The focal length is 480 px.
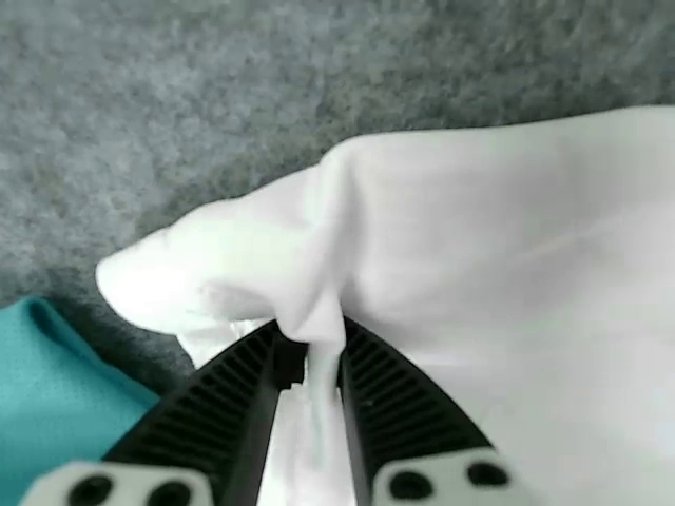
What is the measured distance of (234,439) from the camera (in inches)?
3.56

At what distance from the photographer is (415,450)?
0.279 ft

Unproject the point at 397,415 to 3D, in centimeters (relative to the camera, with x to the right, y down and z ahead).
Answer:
(1.4, 3.3, 9.4)

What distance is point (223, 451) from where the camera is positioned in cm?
8.6

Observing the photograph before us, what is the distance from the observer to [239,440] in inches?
3.54

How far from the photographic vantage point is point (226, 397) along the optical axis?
9.9 cm

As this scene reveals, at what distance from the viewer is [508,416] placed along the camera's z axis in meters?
0.143

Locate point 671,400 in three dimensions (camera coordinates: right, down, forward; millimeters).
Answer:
(98, 43, 134)

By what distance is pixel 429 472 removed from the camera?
0.076m

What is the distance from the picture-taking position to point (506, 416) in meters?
0.143

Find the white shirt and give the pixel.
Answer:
(496, 244)
